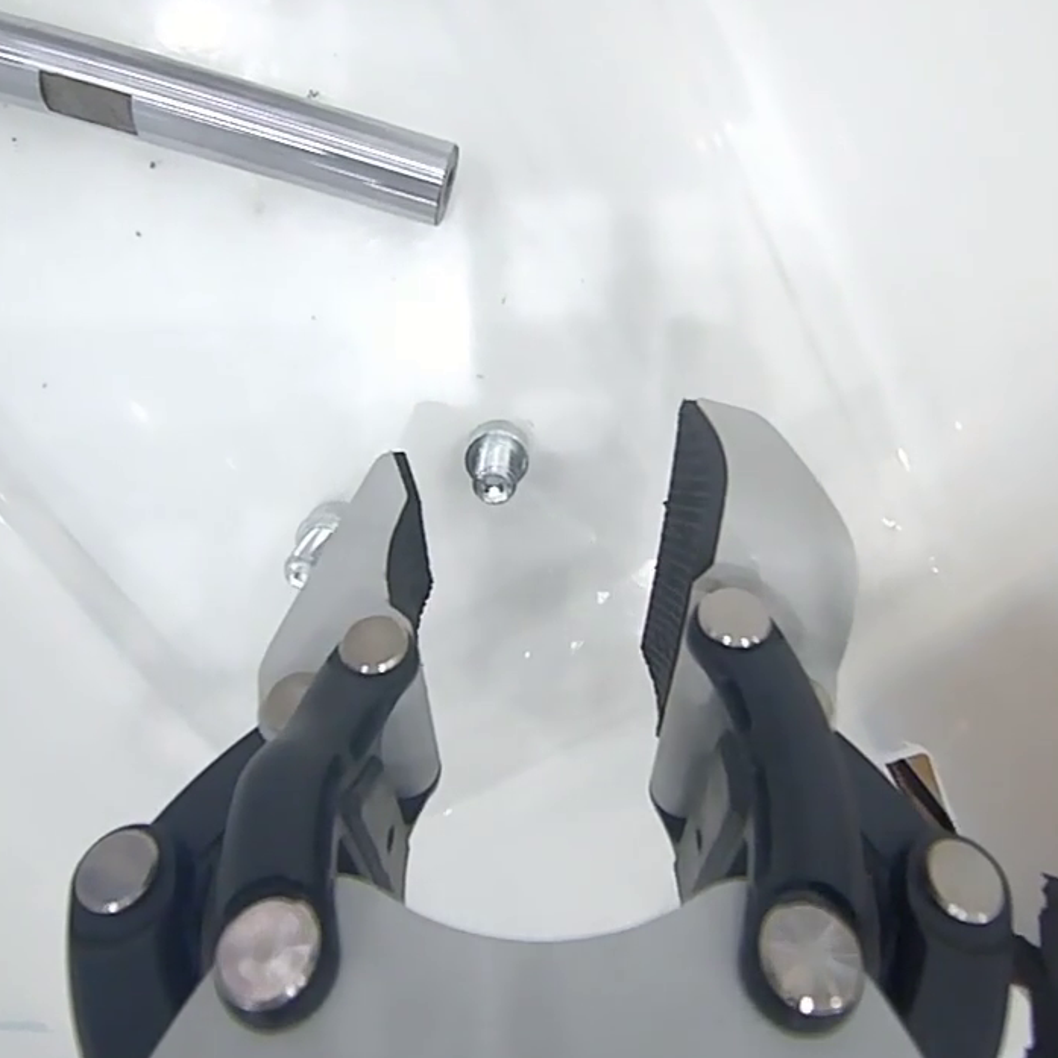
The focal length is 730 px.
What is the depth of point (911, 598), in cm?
17.3
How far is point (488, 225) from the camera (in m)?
0.142
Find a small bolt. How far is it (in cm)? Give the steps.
Position in the image: (495, 462)
Edge pixels: (497, 421), (497, 504)
Size in the image = 504 - 421 = 83 px
Physical size ≈ 1.7 cm
Distance = focal length · physical size / size in the image = 730 · 1.7 / 83 = 15.0 cm
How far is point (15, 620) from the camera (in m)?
0.165
